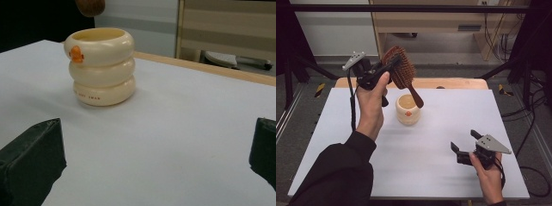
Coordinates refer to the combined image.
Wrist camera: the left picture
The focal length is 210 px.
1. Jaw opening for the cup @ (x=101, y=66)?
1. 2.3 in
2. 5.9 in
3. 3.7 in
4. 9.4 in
3
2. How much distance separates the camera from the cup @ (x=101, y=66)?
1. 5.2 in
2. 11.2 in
2
